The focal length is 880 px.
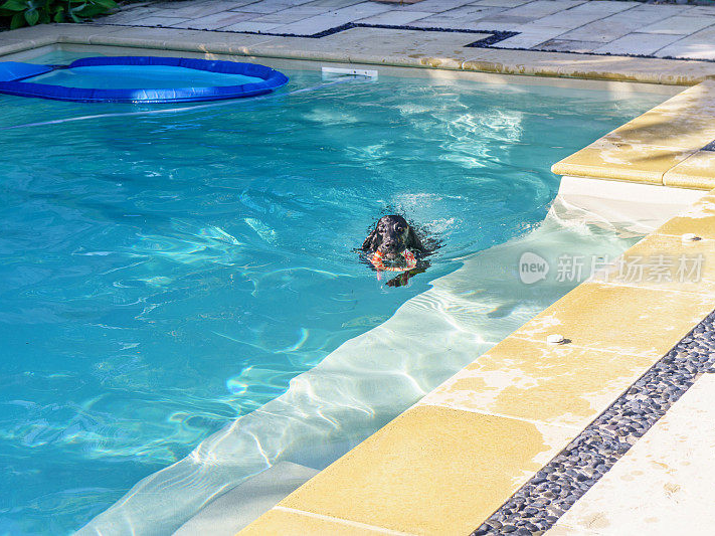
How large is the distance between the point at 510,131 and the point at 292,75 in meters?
2.88

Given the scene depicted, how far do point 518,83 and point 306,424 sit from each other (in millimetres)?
5660

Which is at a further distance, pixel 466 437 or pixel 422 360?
pixel 422 360

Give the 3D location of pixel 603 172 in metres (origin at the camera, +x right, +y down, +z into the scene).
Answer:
(1.57, -0.61, 5.66)

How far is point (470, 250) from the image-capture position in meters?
5.54

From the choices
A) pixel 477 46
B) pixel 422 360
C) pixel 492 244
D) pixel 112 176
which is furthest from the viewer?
pixel 477 46

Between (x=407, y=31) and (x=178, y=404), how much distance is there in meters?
7.15

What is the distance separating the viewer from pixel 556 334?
3634 millimetres

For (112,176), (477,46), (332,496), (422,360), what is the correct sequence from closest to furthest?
(332,496)
(422,360)
(112,176)
(477,46)

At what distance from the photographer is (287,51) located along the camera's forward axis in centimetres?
965

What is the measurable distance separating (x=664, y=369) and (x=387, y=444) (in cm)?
110

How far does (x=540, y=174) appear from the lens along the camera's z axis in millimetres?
6811

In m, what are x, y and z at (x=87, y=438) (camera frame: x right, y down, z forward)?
(-1.19, 0.76, 3.88)

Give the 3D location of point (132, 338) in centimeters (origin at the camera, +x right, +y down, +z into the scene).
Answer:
(-122, 38, 474)

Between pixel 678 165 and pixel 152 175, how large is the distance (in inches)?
157

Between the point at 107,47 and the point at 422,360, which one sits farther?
the point at 107,47

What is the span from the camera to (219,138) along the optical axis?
7918 millimetres

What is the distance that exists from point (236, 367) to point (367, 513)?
1.99 metres

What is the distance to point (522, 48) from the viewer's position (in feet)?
30.0

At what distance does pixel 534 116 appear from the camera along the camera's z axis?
7940 mm

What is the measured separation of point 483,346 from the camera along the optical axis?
4400mm

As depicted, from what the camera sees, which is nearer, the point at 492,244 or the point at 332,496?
the point at 332,496

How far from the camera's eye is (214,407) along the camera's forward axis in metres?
4.07
